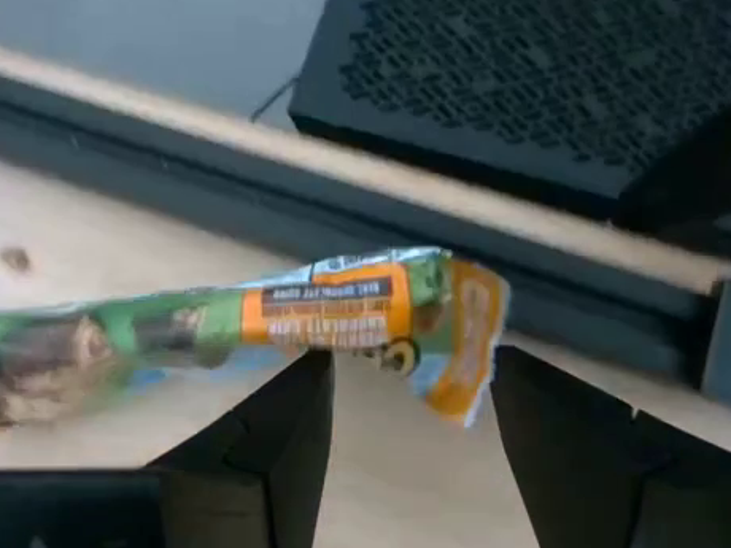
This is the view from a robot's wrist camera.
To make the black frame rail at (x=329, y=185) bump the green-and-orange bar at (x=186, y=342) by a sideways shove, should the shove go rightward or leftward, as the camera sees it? Leftward.
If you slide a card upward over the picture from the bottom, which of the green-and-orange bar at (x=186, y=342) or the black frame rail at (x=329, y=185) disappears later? The black frame rail.
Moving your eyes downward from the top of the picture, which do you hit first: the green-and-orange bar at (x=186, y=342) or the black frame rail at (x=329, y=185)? The black frame rail.
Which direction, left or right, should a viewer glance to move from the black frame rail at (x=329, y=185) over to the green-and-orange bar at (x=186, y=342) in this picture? Left.
